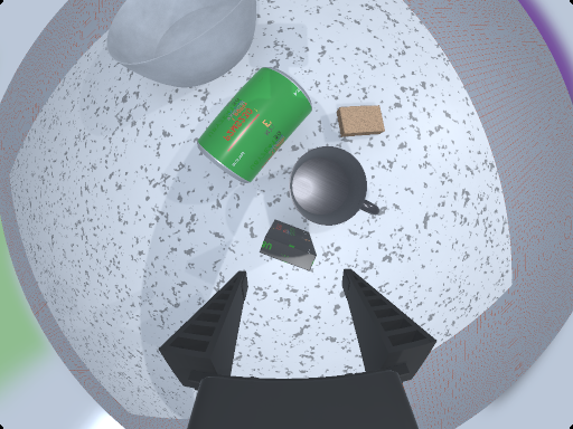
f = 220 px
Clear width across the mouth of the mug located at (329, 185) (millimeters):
71 mm
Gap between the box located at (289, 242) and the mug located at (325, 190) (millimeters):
21 mm
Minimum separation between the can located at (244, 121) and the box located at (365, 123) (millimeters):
36 mm
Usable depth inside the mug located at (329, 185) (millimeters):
60 mm
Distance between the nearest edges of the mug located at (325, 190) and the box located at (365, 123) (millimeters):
30 mm
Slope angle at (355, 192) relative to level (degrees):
88 deg
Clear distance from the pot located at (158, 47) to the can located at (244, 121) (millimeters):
45 mm
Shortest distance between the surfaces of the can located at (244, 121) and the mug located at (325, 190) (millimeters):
25 mm
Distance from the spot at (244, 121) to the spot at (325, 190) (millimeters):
124 mm
